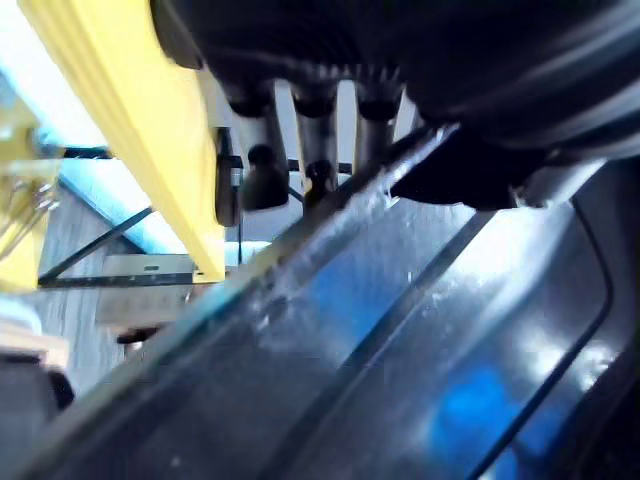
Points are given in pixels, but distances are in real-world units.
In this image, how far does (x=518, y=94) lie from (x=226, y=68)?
0.223 ft

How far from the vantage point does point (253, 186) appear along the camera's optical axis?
0.128 m

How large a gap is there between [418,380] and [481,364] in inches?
2.06

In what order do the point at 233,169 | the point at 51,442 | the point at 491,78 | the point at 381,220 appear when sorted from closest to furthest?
the point at 491,78, the point at 51,442, the point at 381,220, the point at 233,169

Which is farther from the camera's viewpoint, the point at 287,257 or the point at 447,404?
the point at 447,404

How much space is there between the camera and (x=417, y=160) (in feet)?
0.360

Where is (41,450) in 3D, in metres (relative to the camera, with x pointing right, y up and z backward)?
(-0.071, -0.047, -0.075)

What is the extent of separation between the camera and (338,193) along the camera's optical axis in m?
0.112

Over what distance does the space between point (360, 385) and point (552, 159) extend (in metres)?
0.124

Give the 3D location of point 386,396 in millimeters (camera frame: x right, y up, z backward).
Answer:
(30, -72, -165)

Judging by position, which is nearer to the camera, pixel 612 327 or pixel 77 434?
pixel 77 434

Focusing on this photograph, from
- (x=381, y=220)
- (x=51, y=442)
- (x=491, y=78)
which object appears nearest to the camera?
(x=491, y=78)

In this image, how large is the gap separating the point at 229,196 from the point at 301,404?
75.8 centimetres

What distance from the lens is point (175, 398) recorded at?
10.1cm

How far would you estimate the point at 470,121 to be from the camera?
6.5 cm

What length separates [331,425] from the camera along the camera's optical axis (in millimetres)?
147

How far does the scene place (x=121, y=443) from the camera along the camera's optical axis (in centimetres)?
8.9

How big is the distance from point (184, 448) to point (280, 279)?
0.212ft

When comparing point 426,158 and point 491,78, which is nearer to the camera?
point 491,78

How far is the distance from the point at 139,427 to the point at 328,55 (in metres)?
0.111

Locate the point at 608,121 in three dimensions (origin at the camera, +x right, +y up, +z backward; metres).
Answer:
(0.055, 0.027, -0.061)

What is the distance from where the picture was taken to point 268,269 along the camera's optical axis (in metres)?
0.107

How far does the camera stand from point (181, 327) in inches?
3.99
